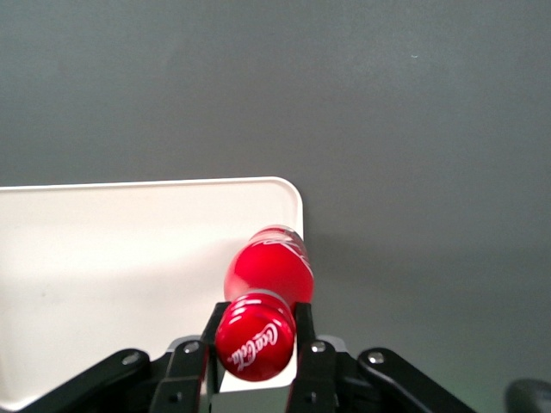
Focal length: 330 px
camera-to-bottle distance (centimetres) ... 17
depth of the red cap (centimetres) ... 12
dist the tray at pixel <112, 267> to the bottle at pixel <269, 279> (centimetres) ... 31
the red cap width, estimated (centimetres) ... 3
